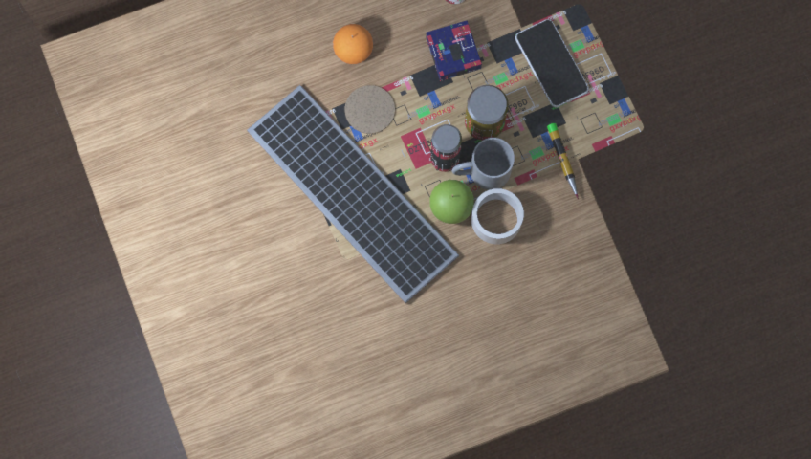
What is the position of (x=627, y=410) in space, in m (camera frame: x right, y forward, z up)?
(0.504, 3.571, -0.411)

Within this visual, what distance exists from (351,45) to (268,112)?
0.645ft

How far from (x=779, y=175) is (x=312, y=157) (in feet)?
4.371

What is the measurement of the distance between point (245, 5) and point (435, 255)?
60.0 cm

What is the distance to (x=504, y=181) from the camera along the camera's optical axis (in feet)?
9.337

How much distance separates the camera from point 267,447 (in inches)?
109.10

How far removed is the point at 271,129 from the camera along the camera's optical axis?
2.884 metres

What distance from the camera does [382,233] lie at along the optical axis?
9.330ft

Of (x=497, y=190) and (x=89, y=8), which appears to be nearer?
(x=497, y=190)

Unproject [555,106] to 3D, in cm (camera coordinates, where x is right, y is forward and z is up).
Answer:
(27.6, 290.6, 22.7)

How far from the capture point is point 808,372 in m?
3.592

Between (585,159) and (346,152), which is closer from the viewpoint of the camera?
(346,152)

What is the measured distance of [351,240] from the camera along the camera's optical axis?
284.1cm

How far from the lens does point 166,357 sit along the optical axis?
9.208 ft

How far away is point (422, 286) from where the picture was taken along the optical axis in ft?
9.259

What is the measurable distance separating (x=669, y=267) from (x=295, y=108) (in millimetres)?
1150

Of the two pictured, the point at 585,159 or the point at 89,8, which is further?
the point at 585,159
